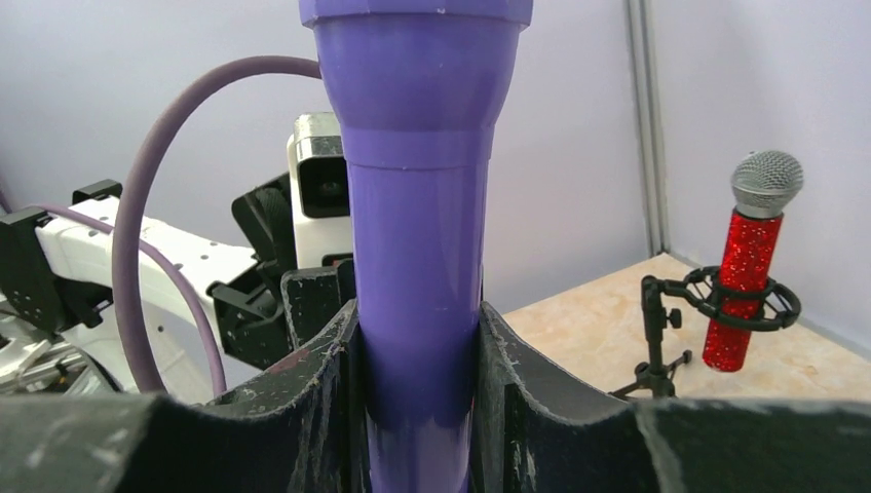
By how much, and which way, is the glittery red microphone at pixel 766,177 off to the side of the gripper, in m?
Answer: 0.282 meters to the right.
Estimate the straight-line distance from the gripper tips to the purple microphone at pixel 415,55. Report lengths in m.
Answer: About 0.088 meters from the purple microphone at pixel 415,55.
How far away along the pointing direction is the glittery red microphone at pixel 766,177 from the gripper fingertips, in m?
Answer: Around 0.203 meters forward.
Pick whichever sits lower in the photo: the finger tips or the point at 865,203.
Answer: The finger tips are lower in the photo.
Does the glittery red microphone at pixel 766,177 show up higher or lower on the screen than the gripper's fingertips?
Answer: The glittery red microphone at pixel 766,177 is higher in the frame.
